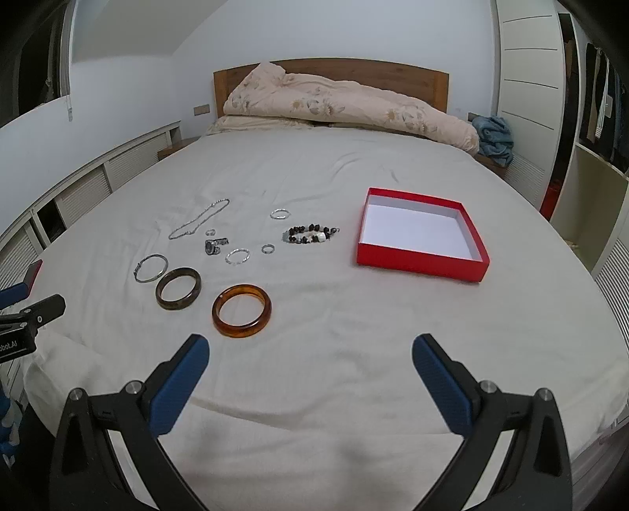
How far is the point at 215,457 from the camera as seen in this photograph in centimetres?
15.2

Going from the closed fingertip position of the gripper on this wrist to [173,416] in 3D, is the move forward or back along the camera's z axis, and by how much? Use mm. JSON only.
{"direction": "back", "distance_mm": 64}

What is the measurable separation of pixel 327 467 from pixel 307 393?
0.252 feet

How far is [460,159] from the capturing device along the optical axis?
881 millimetres

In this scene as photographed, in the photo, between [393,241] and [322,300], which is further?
[393,241]

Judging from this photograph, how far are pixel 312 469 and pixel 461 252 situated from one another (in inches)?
14.97

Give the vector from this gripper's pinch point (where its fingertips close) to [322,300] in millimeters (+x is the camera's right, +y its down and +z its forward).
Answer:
(14, 9, 168)

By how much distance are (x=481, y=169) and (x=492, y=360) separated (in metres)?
0.964

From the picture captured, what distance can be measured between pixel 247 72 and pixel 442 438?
2.142 m

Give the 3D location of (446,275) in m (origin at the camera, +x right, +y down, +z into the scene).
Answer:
(0.196, 0.017, 0.311)

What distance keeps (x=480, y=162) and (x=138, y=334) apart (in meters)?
1.933

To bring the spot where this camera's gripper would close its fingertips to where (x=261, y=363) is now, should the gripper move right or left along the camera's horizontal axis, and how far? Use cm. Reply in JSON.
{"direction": "left", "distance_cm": 5.2}

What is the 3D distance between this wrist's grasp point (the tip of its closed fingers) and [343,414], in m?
0.122

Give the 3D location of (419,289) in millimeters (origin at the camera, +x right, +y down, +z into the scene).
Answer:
(147, 35, 304)

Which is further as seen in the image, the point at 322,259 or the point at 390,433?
the point at 322,259

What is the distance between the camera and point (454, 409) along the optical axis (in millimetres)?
63

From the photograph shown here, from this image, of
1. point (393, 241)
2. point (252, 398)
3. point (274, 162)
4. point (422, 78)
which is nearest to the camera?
point (252, 398)

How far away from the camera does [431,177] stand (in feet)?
2.120

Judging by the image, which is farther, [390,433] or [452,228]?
[452,228]

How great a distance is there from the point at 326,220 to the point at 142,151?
1825mm

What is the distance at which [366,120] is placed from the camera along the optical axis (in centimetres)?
118.0

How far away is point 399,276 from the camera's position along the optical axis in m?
0.324

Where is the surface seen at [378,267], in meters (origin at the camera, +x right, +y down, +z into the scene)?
(0.097, 0.005, 0.339)

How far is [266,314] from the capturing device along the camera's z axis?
273 millimetres

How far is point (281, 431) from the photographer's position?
0.583ft

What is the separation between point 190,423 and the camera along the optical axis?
6.90 inches

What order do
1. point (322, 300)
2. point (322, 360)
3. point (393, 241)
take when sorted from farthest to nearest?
point (393, 241), point (322, 300), point (322, 360)
